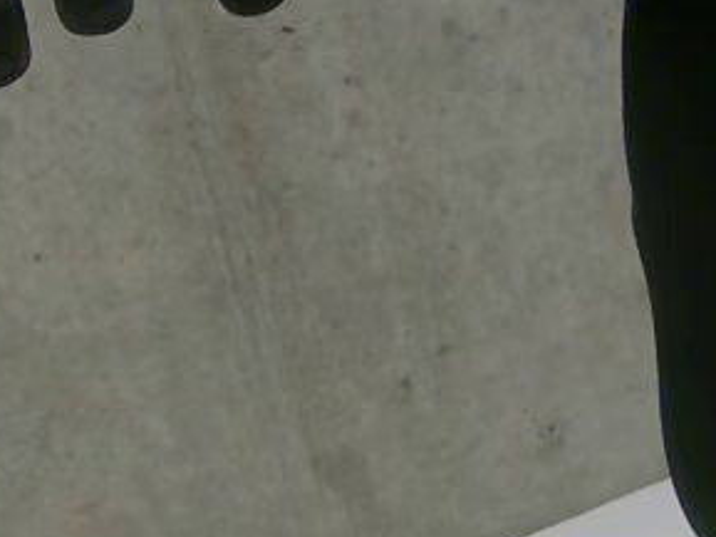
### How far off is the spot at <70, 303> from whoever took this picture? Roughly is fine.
approximately 0.65 metres

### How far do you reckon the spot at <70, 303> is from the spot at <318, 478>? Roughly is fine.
approximately 0.22 metres

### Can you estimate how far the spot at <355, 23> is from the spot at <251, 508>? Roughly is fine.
approximately 0.36 metres

